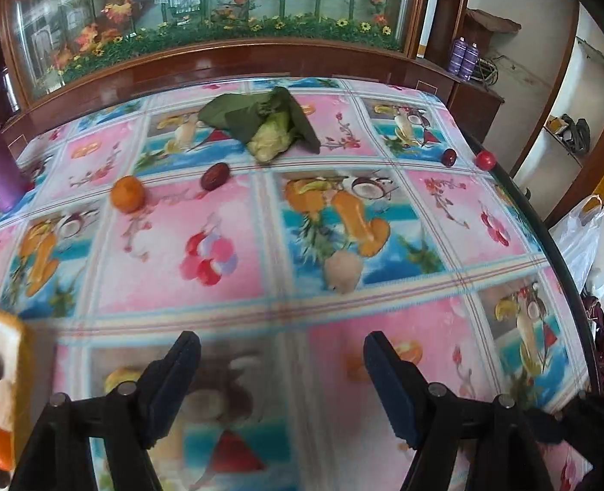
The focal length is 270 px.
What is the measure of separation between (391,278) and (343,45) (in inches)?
43.38

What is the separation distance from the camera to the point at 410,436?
59mm

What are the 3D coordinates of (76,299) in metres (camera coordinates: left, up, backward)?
(0.166, -0.037, -0.140)

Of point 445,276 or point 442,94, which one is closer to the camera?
point 445,276

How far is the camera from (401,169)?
0.27 m

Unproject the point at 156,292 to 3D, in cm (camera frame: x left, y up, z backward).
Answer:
(9.5, -3.0, -15.4)

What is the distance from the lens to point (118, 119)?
0.28 metres

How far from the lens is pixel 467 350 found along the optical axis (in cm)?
15.2

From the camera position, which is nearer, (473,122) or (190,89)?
(190,89)

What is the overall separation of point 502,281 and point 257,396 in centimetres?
22.7

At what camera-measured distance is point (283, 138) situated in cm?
23.3

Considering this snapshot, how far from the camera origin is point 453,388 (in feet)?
0.44

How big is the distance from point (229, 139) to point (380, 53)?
105.2 cm

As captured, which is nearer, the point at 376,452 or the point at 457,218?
the point at 376,452

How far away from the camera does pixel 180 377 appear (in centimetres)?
7.8

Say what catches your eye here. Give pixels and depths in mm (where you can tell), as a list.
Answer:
- small red fruit [485,160]: 296 mm
- red date [214,175]: 209 mm
- tangerine [127,194]: 180 mm
- yellow-rimmed tray [24,338]
- pale round fruit [341,271]: 159 mm

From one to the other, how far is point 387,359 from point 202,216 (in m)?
0.17

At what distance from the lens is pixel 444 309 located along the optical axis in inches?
6.66
